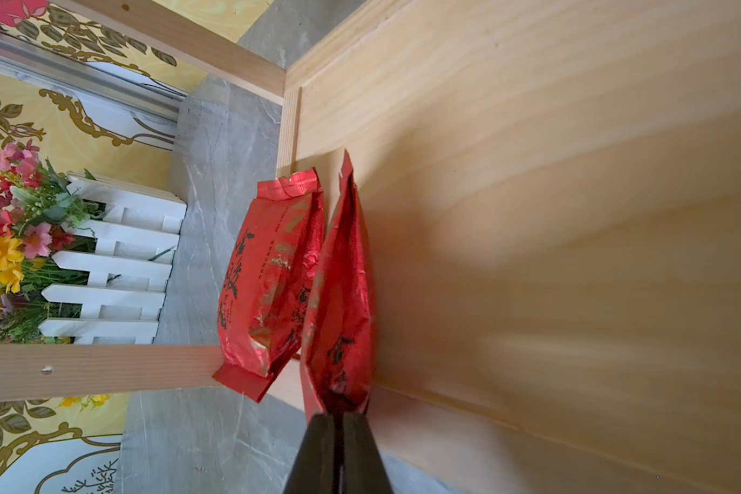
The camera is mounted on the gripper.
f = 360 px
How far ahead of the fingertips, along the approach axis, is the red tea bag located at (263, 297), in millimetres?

Approximately 66 millimetres.

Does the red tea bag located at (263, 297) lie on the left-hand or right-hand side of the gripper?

Left.

